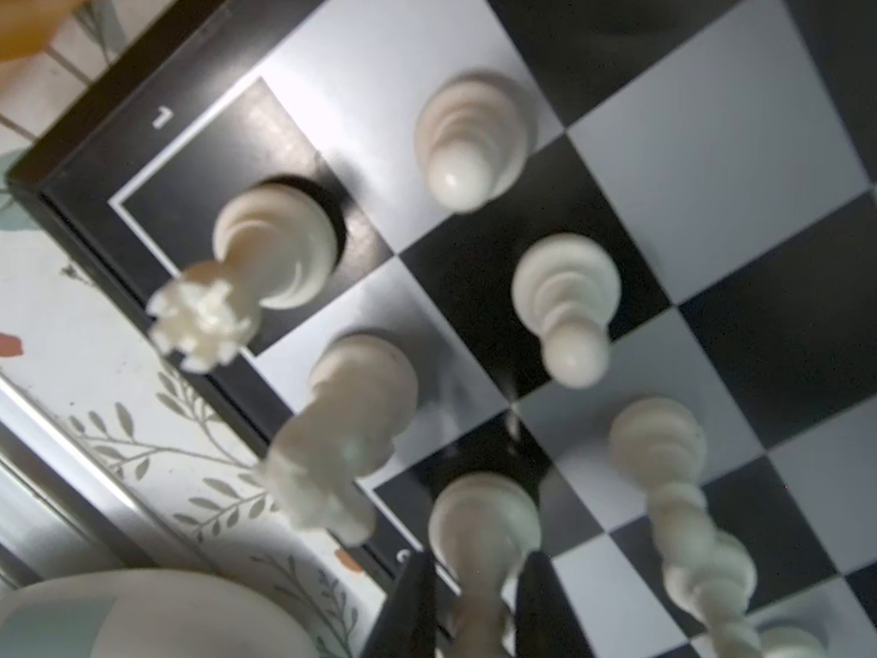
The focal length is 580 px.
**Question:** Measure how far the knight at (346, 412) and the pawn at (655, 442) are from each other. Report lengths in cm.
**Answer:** 4.8 centimeters

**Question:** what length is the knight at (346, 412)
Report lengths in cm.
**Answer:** 2.9 centimeters

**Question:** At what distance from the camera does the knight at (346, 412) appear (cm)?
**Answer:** 8.3 centimeters

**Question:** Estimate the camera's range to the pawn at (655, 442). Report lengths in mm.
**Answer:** 91 millimeters

